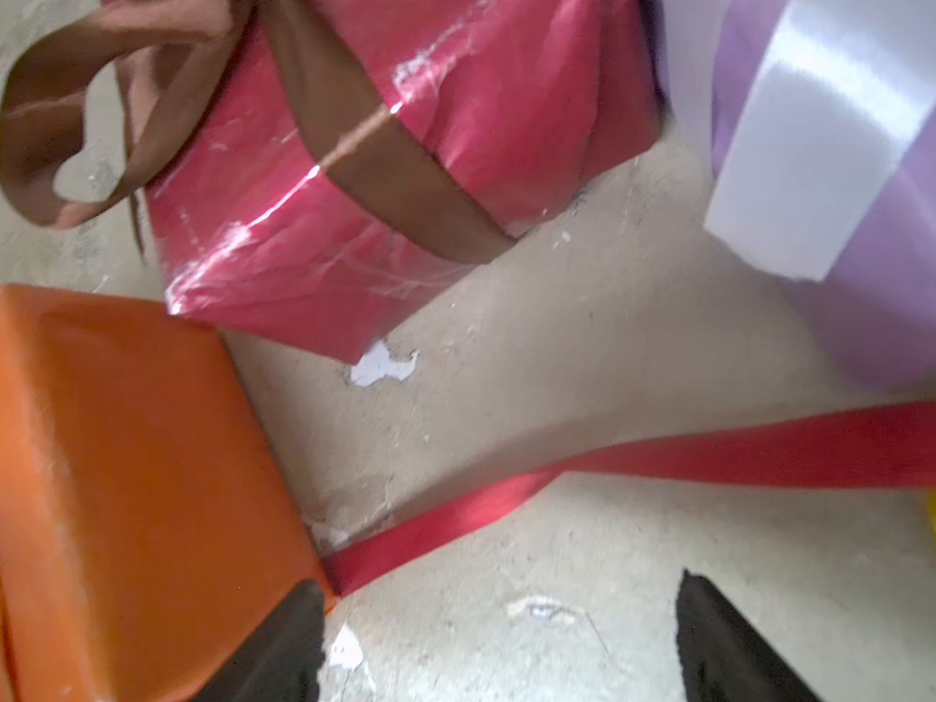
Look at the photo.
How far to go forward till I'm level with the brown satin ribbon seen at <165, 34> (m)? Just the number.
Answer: 0.084
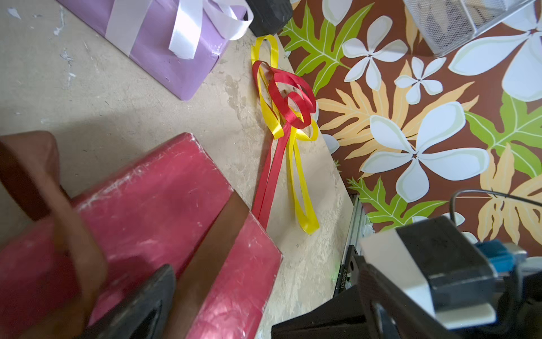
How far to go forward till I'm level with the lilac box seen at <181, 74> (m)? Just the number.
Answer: 0.151
